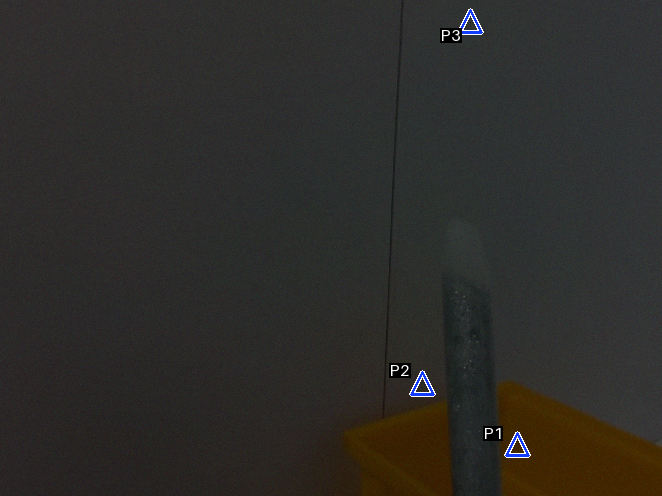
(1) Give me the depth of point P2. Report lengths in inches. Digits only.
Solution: 16.4
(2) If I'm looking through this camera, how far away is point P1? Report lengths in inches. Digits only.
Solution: 16.2
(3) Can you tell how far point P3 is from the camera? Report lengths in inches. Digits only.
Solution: 15.1
